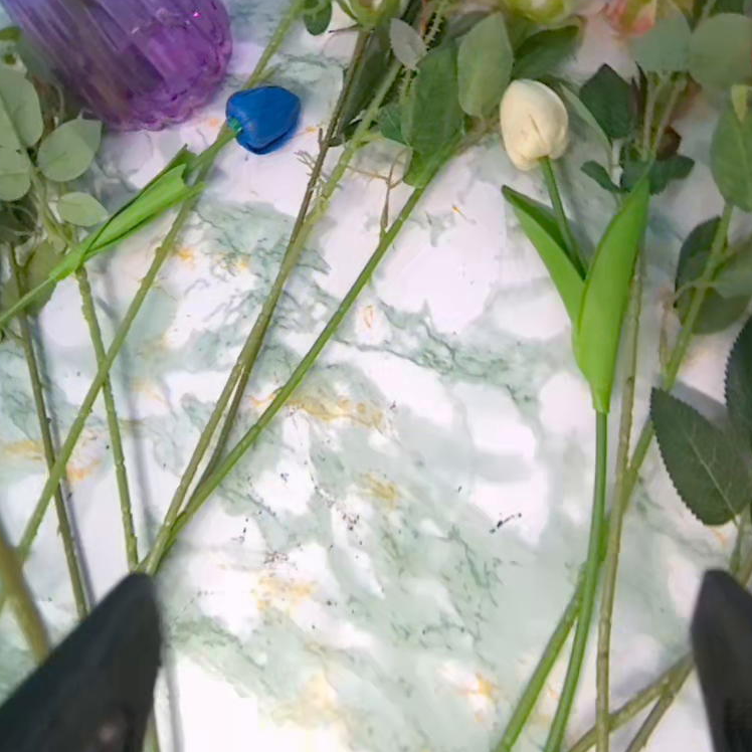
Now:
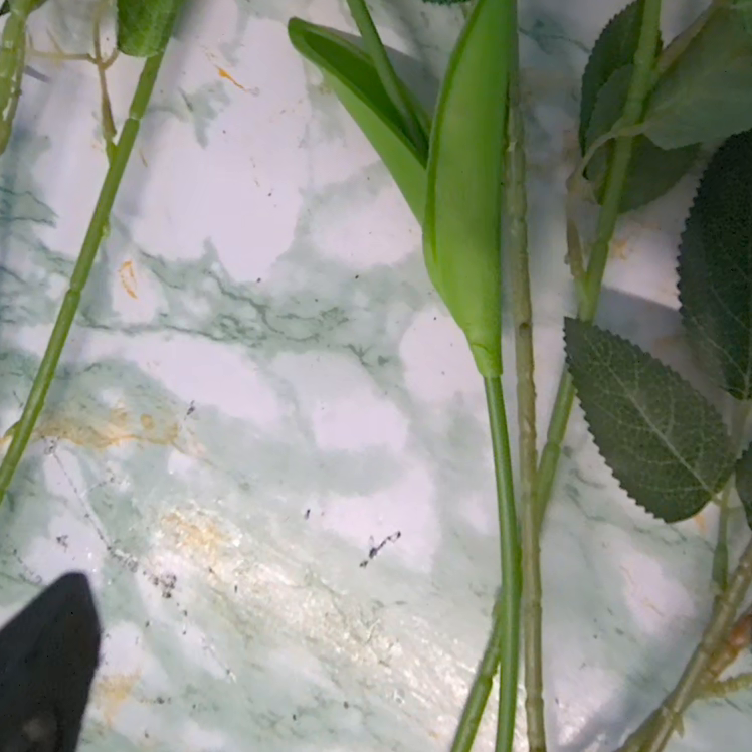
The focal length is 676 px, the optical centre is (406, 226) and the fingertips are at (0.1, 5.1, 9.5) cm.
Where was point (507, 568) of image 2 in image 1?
[593, 545]
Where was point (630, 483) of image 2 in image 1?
[684, 492]
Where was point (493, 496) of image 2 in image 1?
[589, 497]
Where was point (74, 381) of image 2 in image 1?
[317, 373]
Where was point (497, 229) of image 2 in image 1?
[620, 324]
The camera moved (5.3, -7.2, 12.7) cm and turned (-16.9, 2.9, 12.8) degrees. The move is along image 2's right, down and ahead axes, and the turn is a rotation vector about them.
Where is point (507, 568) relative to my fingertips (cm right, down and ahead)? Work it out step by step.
Same point in image 1: (593, 545)
Lens distortion: small
Without the rotation = (593, 545) rotated by (16.9, -2.9, -12.8) degrees = (582, 284)
Disparity in y = 284 − 568 = -284 px
Pixels from centre = 284 − 226 = 58 px
Depth = (focal length × move down − pixels from centre × move ahead) ÷ disparity = (676 × (-7.2) − 58 × 12.7) ÷ (-284) = (-4867.2 − 736.6) ÷ (-284) = -5603.8 ÷ (-284) = 19.7 cm
Right of the camera ≈ 2.9 cm
Down from the camera ≈ 9.4 cm
From the fingertips = (right, down, depth) − fingertips = (2.9, 9.4, 19.7) − (0.1, 5.1, 9.5) = (2.8, 4.3, 10.2) cm
Between the fingers? no
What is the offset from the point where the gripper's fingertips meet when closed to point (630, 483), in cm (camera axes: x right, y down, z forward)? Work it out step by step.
Same point in image 1: (684, 492)
Lens distortion: small
Without the rotation = (684, 492) rotated by (16.9, -2.9, -12.8) degrees = (658, 221)
Disparity in y = 221 − 483 = -262 px
Pixels from centre = 221 − 226 = -5 px
Depth = (focal length × move down − pixels from centre × move ahead) ÷ disparity = (676 × (-7.2) − (-5) × 12.7) ÷ (-262) = (-4867.2 − (-63.5)) ÷ (-262) = -4803.7 ÷ (-262) = 18.3 cm
Right of the camera ≈ 6.1 cm
Down from the camera ≈ 6.5 cm
From the fingertips = (right, down, depth) − fingertips = (6.1, 6.5, 18.3) − (0.1, 5.1, 9.5) = (6.0, 1.4, 8.8) cm
Between the fingers? no
